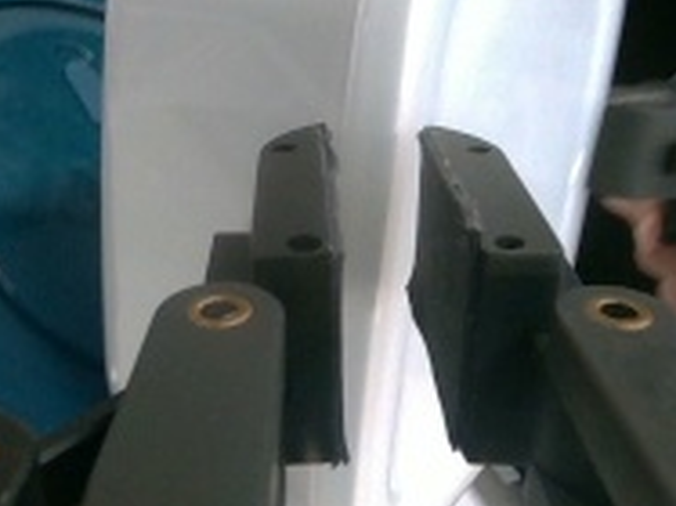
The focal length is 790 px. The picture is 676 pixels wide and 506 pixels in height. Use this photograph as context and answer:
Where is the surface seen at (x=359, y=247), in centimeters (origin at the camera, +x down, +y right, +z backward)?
(-0.1, 0.3, -12.1)

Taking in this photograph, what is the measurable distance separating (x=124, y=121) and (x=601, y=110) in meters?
0.121

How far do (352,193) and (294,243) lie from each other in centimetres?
3.8

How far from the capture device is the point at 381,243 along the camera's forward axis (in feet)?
0.397

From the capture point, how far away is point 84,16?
23.4 centimetres

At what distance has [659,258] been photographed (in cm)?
25.7

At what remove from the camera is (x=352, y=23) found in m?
0.117

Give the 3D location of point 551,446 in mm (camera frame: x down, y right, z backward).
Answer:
(19, 21, -80)

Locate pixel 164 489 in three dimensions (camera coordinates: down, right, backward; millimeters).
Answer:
(16, -12, -54)

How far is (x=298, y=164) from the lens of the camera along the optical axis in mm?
101

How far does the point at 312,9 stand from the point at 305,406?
64 millimetres

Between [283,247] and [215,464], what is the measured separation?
3.0 centimetres

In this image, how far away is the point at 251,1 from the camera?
12.5 cm

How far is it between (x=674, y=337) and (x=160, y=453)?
4.5 cm

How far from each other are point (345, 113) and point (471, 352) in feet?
0.165

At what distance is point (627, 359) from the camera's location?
6.7 cm

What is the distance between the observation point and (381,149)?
4.65 inches

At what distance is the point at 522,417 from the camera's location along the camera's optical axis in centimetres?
8.6
